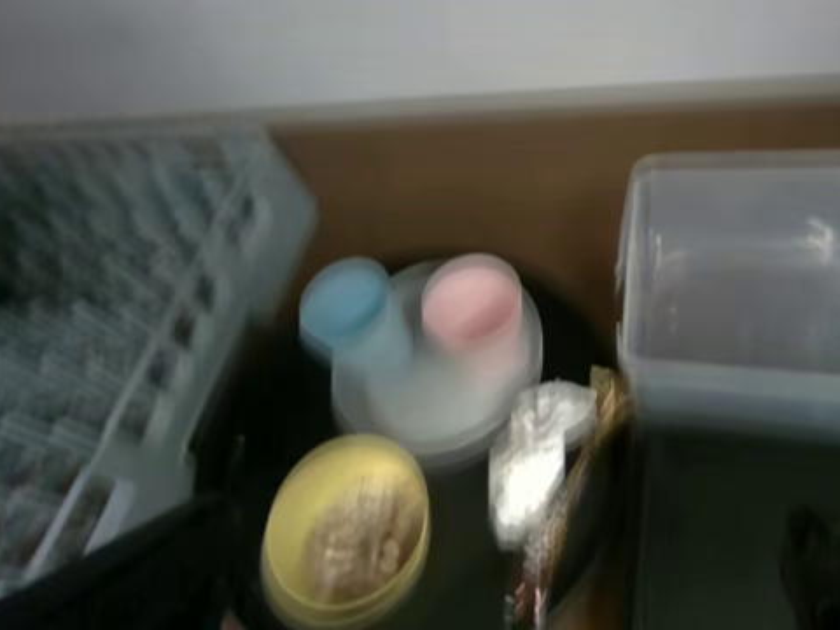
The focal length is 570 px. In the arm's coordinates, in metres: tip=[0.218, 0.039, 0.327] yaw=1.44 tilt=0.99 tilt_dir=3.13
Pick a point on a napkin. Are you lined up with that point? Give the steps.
Napkin: pixel (529, 436)
Going straight down, the gripper lands at: (599, 626)
Error right in the image ≈ -0.039 m
Error up in the image ≈ 0.118 m
Image right, in the arm's axes = (cos(yaw), sin(yaw)) = (cos(1.44), sin(1.44)) = (0.130, 0.991)
Image up, in the arm's axes = (-sin(yaw), cos(yaw)) = (-0.991, 0.130)
Move = error right × image right + error up × image up = -0.039 × (0.130, 0.991) + 0.118 × (-0.991, 0.130) = (-0.122, -0.023) m
Target = tip + move = (0.218, 0.039) + (-0.122, -0.023) = (0.096, 0.016) m
Length of the move = √((-0.122)² + (-0.023)²) = 0.124 m
Lined up (within 0.02 m)? 0.124 ≥ 0.02, so no
